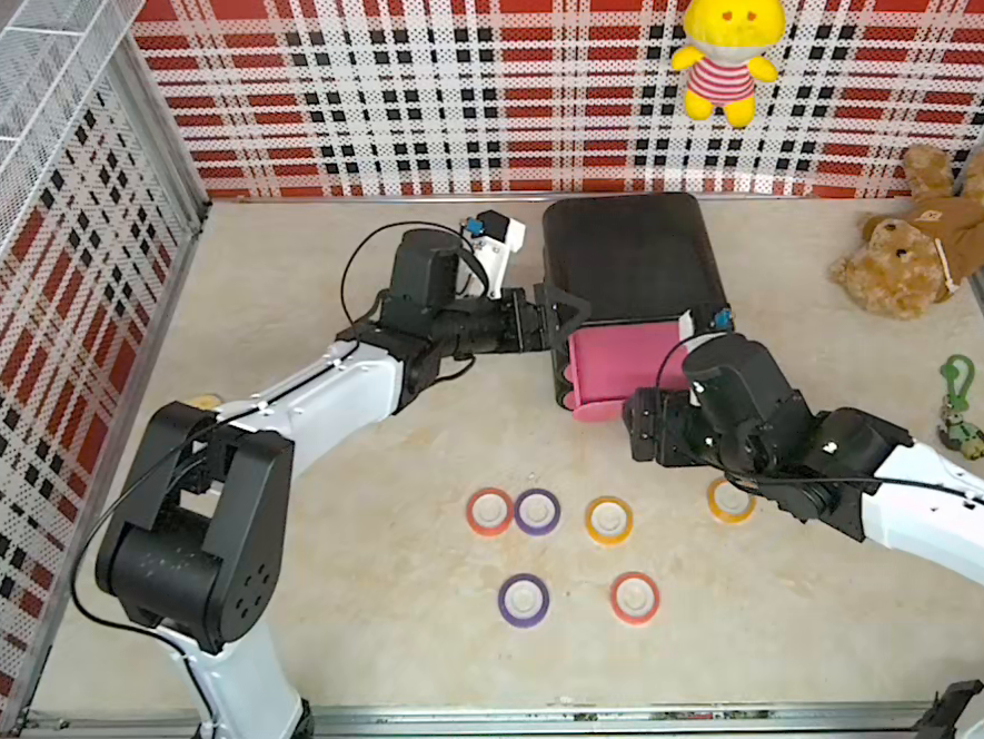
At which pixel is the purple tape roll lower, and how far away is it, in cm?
(524, 598), 86.6 cm
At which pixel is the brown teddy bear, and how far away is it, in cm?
(900, 266), 104.2 cm
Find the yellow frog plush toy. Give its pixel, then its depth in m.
(733, 26), 0.937 m
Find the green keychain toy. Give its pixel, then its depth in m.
(960, 367), 1.047 m
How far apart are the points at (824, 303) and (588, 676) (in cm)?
58.2
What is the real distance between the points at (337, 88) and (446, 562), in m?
0.65
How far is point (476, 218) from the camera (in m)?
0.86
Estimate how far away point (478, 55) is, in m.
1.10
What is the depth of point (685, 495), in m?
0.94
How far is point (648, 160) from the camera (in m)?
1.26
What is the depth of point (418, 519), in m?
0.92
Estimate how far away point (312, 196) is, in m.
1.29
